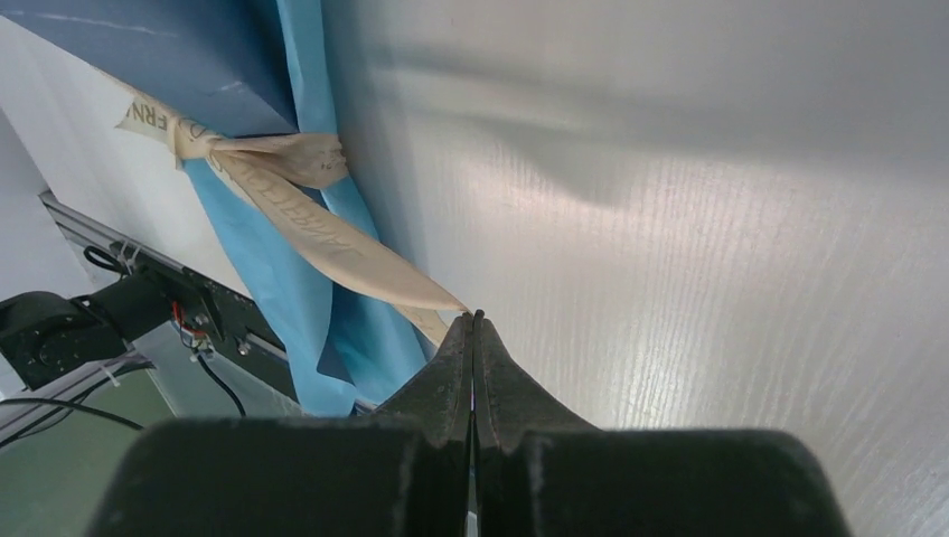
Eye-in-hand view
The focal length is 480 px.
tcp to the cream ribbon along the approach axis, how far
Approximately 8.3 centimetres.
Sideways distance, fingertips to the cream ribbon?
Left 8.9 centimetres.
